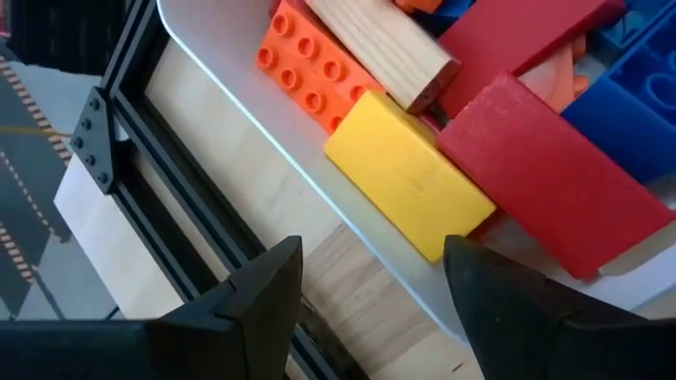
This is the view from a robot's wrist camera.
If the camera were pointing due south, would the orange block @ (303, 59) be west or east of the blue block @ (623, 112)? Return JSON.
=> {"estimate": "east"}
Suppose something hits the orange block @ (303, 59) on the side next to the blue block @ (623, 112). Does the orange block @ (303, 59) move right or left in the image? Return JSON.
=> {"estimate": "left"}
